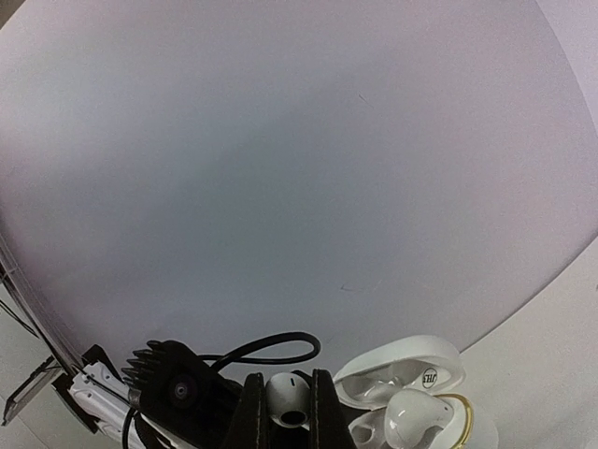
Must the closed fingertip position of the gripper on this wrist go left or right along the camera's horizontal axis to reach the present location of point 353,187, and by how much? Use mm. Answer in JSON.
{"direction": "right", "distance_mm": 83}

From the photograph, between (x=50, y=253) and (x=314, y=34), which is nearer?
(x=314, y=34)

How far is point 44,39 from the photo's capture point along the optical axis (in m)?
0.370

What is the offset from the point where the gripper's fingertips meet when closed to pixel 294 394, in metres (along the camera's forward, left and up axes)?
(-0.014, -0.001, 0.006)

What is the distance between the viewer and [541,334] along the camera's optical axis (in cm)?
38.0

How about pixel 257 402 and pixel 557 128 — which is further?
pixel 557 128

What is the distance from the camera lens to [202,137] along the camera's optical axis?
1.348 ft

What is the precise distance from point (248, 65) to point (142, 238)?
28.7 centimetres

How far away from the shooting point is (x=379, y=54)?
1.278 ft

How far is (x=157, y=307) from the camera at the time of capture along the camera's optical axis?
1.510 ft

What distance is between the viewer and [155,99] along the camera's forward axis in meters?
0.399

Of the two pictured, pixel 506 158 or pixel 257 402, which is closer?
pixel 257 402

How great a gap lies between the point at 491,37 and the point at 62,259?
788 millimetres

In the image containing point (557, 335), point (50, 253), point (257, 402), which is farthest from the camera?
point (50, 253)

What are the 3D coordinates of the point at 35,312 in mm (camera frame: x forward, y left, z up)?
(438, 463, -158)

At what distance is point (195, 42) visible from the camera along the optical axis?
0.384 m

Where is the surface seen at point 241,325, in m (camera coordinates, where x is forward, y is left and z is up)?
(0.464, 0.077, -0.152)

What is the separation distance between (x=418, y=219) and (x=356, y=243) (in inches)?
3.78

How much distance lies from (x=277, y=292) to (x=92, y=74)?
438mm

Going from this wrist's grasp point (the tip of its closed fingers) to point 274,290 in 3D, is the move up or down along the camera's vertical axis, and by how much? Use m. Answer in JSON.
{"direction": "down", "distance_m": 0.041}

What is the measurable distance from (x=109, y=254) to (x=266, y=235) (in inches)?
9.89

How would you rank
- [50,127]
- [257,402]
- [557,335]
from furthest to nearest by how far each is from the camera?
[50,127] → [557,335] → [257,402]

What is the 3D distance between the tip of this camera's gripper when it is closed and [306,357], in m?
0.413

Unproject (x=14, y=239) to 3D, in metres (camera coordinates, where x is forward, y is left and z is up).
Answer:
(0.440, 0.515, -0.028)

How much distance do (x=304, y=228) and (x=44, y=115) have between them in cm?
46.3

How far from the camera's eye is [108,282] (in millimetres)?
454

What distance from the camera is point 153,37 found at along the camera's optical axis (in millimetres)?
381
